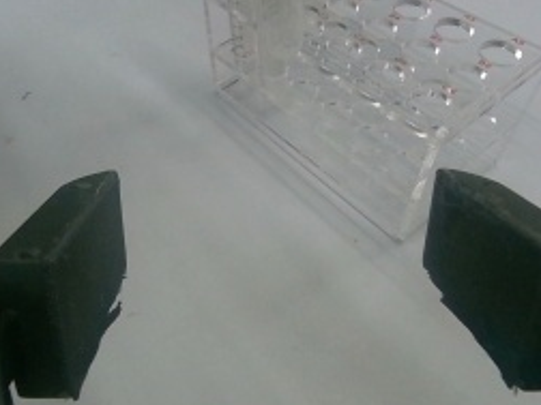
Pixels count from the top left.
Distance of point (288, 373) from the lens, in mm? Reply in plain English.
The distance from the camera to point (288, 373) is 196 mm.

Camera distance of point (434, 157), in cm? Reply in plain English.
Point (434, 157) sits 18.4 cm from the camera.

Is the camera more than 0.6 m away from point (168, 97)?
no

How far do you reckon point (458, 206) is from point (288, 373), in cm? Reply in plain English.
The straight-line distance between point (458, 206) and point (288, 373) is 13.0 cm.

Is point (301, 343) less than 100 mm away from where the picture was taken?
no

